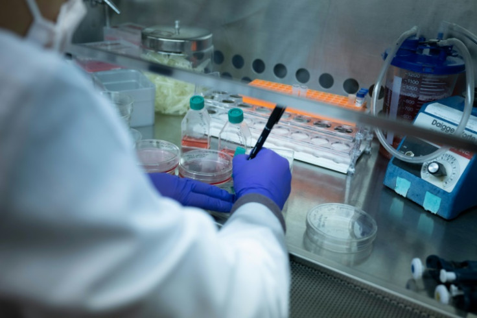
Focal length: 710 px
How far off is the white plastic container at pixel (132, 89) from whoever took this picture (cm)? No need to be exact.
Roughly 135 cm
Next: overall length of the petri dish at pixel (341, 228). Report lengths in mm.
Roughly 108 mm
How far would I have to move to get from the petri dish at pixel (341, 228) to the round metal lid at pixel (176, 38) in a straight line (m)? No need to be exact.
Roughly 0.55 m
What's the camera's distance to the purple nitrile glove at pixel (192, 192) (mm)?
Roughly 1102 mm
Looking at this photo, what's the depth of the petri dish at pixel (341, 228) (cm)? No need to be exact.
Roughly 110 cm
